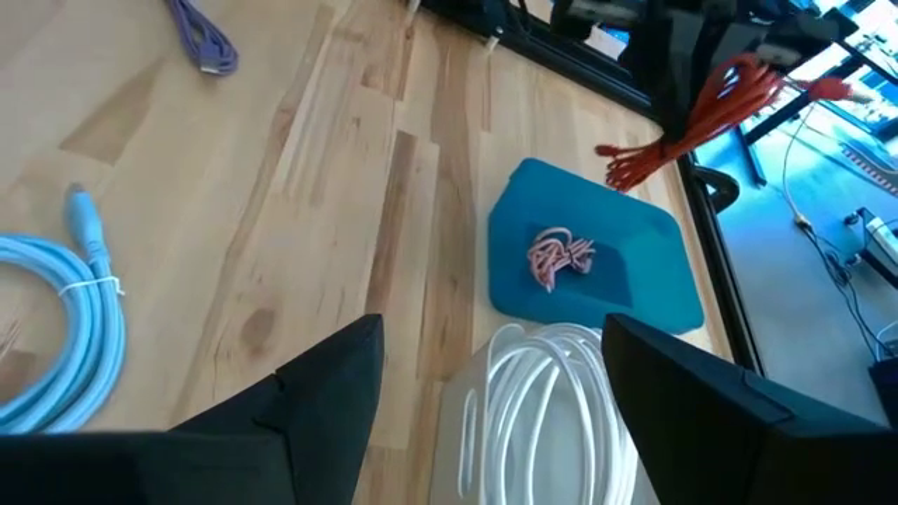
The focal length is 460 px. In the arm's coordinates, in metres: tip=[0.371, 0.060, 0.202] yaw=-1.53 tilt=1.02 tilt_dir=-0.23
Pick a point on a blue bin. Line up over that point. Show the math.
Blue bin: at (637, 285)
Where the gripper would land: (334, 469)
Offset right in the picture ≈ 0.272 m
Offset up in the picture ≈ 0.186 m
Picture right, in the arm's axes = (cos(yaw), sin(yaw)) = (cos(-1.53), sin(-1.53)) = (0.041, -0.999)
Picture up, in the arm's axes = (-sin(yaw), cos(yaw)) = (0.999, 0.041)
Move = offset right × picture right + offset up × picture up = 0.272 × (0.041, -0.999) + 0.186 × (0.999, 0.041) = (0.197, -0.264) m
Target = tip + move = (0.371, 0.060) + (0.197, -0.264) = (0.568, -0.204) m
Length of the move = √(0.197² + (-0.264)²) = 0.329 m
Lined up already (within 0.02 m)? 0.329 ≥ 0.02, so no
